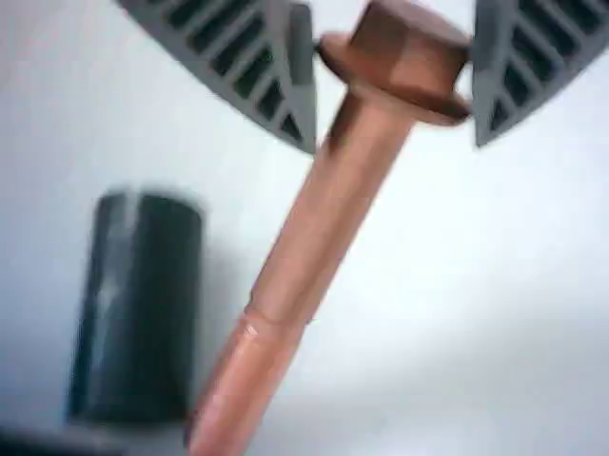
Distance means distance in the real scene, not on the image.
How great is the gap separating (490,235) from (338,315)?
6.6cm

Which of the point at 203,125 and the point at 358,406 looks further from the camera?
the point at 358,406

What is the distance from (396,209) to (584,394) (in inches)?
5.19

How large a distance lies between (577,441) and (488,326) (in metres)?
0.091

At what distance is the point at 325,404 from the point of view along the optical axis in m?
0.199

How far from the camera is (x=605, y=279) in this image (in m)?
0.168

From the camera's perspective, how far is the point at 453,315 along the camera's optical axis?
177 millimetres

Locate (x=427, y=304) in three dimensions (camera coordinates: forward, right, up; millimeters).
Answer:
(174, 54, -33)

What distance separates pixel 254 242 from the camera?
0.162 meters

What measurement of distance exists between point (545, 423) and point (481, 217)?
11.8 centimetres

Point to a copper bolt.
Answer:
(319,247)

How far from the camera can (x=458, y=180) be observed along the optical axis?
151 mm

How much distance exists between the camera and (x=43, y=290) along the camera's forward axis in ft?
0.565

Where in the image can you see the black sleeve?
(138, 304)

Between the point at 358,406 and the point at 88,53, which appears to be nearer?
the point at 88,53

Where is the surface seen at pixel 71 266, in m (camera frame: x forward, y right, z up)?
(0.168, -0.086, -0.017)

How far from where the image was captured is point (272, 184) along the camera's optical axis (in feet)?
0.499

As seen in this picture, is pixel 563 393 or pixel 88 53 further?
pixel 563 393

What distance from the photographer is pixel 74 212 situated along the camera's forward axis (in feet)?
0.517
